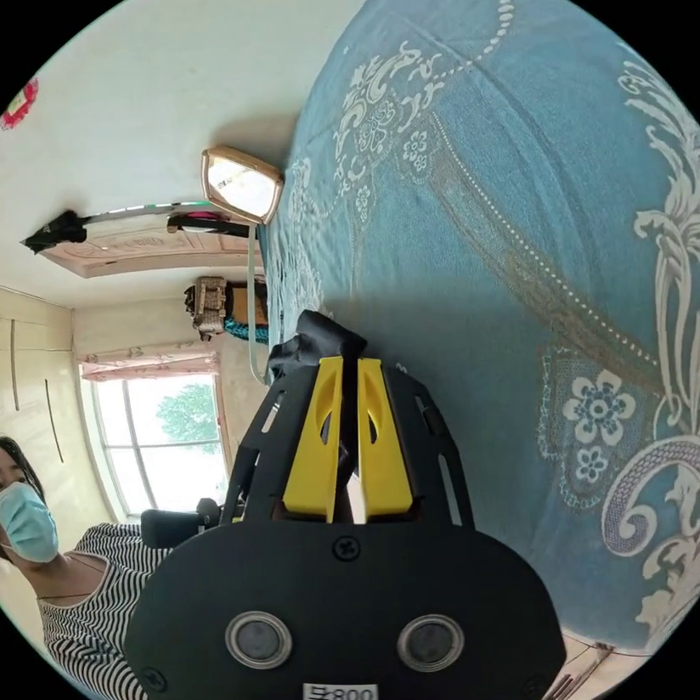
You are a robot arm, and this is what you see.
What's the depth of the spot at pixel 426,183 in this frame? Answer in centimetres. 21.6 centimetres
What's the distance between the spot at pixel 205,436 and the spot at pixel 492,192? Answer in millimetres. 4436 millimetres
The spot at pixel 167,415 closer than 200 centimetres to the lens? No
